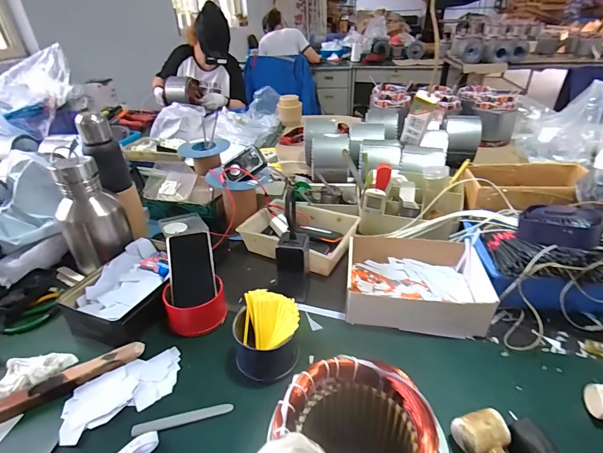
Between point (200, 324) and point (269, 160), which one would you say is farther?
point (269, 160)

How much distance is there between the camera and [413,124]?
942 mm

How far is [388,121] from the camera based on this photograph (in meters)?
1.195

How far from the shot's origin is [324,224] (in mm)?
843

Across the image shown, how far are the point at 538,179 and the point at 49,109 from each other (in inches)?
61.78

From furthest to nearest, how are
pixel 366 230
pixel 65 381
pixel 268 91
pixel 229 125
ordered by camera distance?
pixel 268 91
pixel 229 125
pixel 366 230
pixel 65 381

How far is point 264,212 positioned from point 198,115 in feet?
2.647

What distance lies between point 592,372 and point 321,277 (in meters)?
0.468

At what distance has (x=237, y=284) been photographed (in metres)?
0.711

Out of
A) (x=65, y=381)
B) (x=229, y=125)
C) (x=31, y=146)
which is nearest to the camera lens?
(x=65, y=381)

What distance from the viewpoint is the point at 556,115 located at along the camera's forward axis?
1.219 m

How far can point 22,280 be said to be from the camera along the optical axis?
2.309 ft

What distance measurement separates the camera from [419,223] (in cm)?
78.6

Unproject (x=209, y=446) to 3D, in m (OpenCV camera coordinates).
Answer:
(-0.125, 0.298, 0.457)

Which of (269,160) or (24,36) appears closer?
(269,160)

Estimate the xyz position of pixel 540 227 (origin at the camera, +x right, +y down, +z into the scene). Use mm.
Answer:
(423, 2, 604)

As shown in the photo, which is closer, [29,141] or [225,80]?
[29,141]

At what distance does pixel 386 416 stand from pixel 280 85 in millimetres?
2600

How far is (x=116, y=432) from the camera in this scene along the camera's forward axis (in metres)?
0.452

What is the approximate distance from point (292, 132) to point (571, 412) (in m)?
1.411

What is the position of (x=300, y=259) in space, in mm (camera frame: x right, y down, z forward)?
(-1, 59, 612)

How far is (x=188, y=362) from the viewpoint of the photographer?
0.550 metres

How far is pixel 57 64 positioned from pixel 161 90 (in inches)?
20.00
